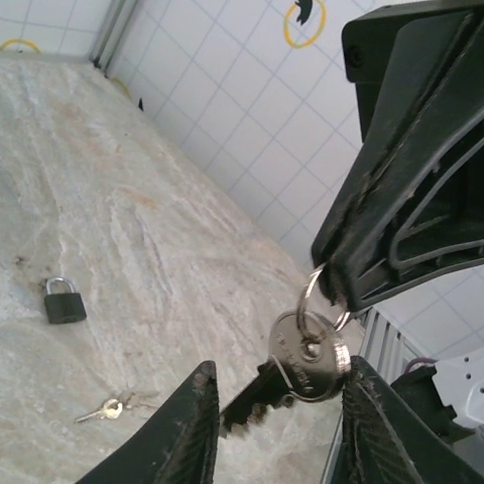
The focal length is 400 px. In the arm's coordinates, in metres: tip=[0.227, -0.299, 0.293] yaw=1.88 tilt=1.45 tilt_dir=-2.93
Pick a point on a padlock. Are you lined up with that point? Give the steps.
Padlock: pixel (66, 308)
Going straight down, the gripper lands at: (281, 380)
Error right in the image ≈ -0.052 m
Error up in the image ≈ 0.206 m
Image right, in the arm's axes = (cos(yaw), sin(yaw)) = (cos(1.88), sin(1.88)) = (-0.304, 0.953)
Image up, in the arm's axes = (-sin(yaw), cos(yaw)) = (-0.953, -0.304)
Move = error right · image right + error up · image up = -0.052 · (-0.304, 0.953) + 0.206 · (-0.953, -0.304) = (-0.181, -0.112) m
Target = tip + move = (0.227, -0.299) + (-0.181, -0.112) = (0.046, -0.411) m
Length of the move = √((-0.181)² + (-0.112)²) = 0.213 m
Lined up (within 0.02 m)? 0.213 ≥ 0.02, so no
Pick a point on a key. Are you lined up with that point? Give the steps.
Key: pixel (110, 410)
Going straight down, the gripper lands at: (281, 380)
Error right in the image ≈ 0.024 m (as if seen from straight overhead; perspective puts the point's pixel left of the landing spot)
Error up in the image ≈ 0.135 m (as if seen from straight overhead; perspective puts the point's pixel below the landing spot)
Image right, in the arm's axes = (cos(yaw), sin(yaw)) = (cos(1.88), sin(1.88)) = (-0.304, 0.953)
Image up, in the arm's axes = (-sin(yaw), cos(yaw)) = (-0.953, -0.304)
Move = error right · image right + error up · image up = 0.024 · (-0.304, 0.953) + 0.135 · (-0.953, -0.304) = (-0.136, -0.018) m
Target = tip + move = (0.227, -0.299) + (-0.136, -0.018) = (0.091, -0.317) m
Length of the move = √((-0.136)² + (-0.018)²) = 0.137 m
Lined up (within 0.02 m)? 0.137 ≥ 0.02, so no
